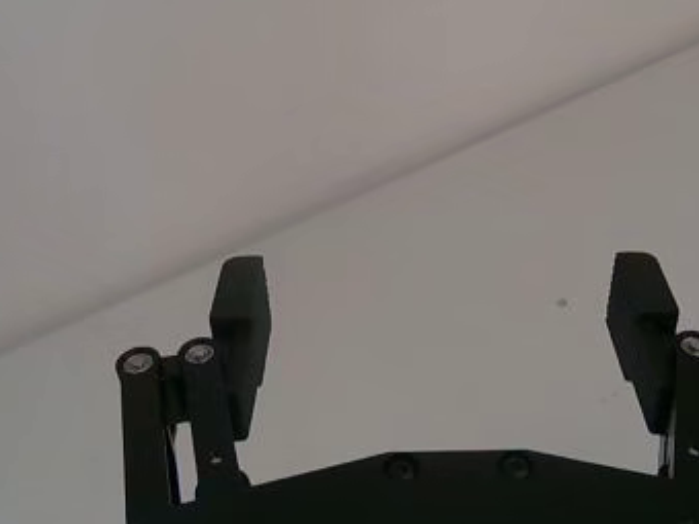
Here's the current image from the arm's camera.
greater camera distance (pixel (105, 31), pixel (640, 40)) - Pixel (640, 40)
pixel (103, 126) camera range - 40 centimeters
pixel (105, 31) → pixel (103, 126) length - 5 centimeters
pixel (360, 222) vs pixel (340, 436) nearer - Pixel (340, 436)
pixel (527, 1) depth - 49 centimeters
